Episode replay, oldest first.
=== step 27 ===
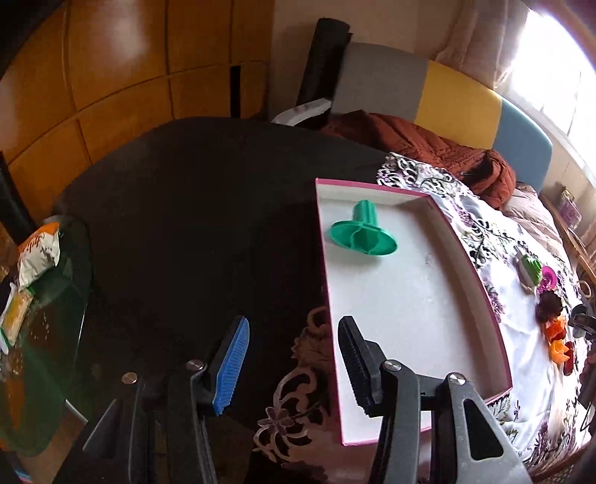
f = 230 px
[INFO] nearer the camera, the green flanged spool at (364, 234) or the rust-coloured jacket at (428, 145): The green flanged spool.
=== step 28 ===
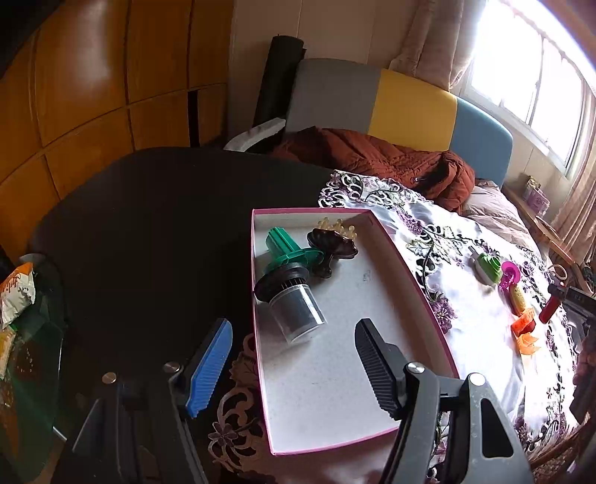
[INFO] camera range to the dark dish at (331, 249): 10.6 in.
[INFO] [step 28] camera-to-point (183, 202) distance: 14.8 in.
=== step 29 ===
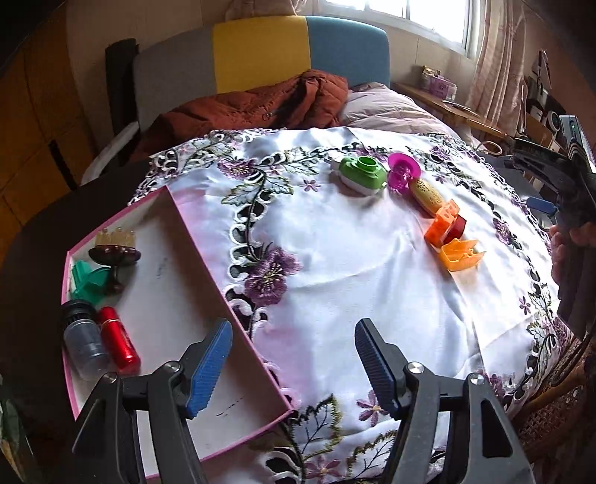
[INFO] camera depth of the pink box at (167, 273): 8.4 in.
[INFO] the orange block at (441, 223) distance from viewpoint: 8.6 in.
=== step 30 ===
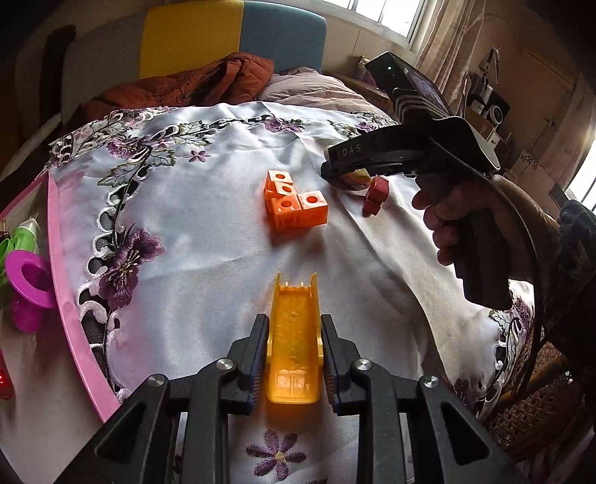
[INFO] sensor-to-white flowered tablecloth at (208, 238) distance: 6.1 in.
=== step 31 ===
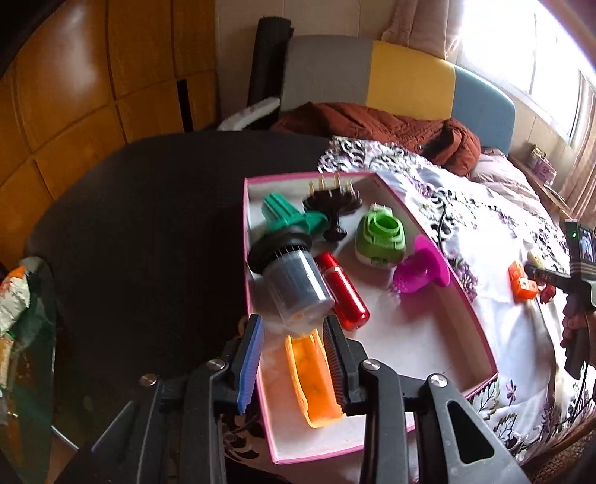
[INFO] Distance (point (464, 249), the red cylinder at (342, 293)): 8.2 in.
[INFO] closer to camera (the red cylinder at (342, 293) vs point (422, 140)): The red cylinder at (342, 293).
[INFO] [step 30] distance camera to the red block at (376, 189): 7.8 in.
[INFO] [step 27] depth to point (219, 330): 7.5 in.
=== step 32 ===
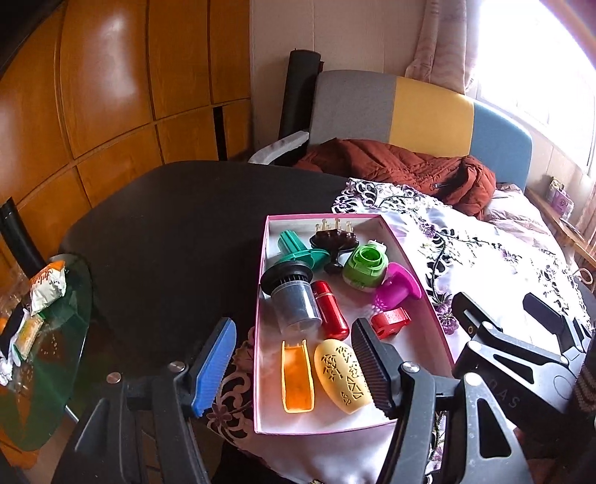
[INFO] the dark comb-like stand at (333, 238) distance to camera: 11.0 in.
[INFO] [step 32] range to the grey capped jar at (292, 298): 8.6 in.
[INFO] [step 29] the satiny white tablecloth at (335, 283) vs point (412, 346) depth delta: 1.6 in.
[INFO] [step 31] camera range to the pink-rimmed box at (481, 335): 5.6 in.
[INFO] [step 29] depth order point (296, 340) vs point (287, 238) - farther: Point (287, 238).
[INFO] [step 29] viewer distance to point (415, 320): 7.2 in.
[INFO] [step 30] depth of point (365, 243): 7.4 in.
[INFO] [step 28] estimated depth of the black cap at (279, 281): 8.3 in.
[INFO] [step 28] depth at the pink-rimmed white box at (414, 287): 9.8 in.
